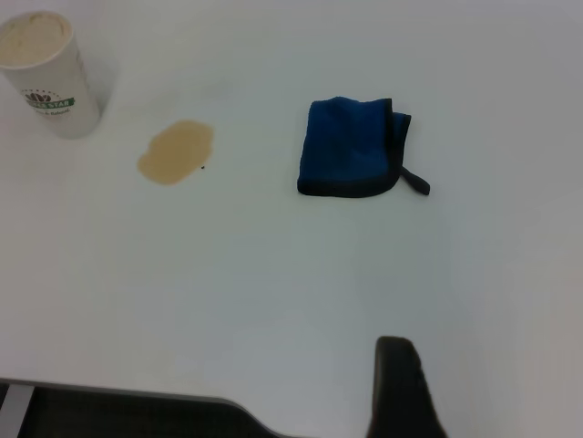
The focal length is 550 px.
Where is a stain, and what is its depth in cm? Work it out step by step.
Position in the image: (178, 151)
Endpoints: (143, 174), (212, 129)
Span in pixels = √((212 - 143)² + (174 - 129)²) = 82 px
Real span ≈ 9.4 cm
Depth = focal length · real span / span in pixels = 550 · 9.4 / 82 = 63.0 cm
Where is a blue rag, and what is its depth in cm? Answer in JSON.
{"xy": [355, 139], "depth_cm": 59.5}
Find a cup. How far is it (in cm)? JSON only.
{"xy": [49, 81], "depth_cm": 56.3}
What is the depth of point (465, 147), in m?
0.597
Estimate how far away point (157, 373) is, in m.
0.484
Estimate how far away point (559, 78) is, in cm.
64.4
